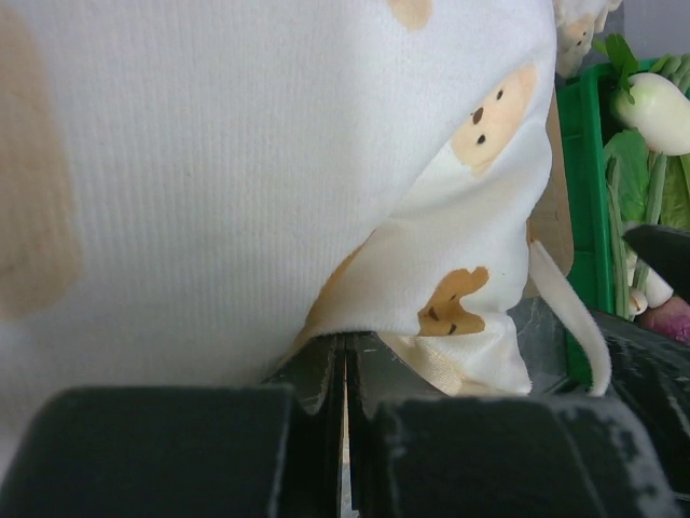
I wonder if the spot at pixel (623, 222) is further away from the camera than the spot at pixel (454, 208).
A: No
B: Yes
B: Yes
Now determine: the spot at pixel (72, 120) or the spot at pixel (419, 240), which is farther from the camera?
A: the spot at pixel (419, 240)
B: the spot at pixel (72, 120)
A: the spot at pixel (419, 240)
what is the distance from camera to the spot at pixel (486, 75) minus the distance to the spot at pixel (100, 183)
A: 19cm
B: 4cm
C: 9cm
B: 4cm
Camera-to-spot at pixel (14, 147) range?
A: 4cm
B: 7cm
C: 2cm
B: 7cm
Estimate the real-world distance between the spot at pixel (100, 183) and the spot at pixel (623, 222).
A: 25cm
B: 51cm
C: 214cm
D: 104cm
B: 51cm
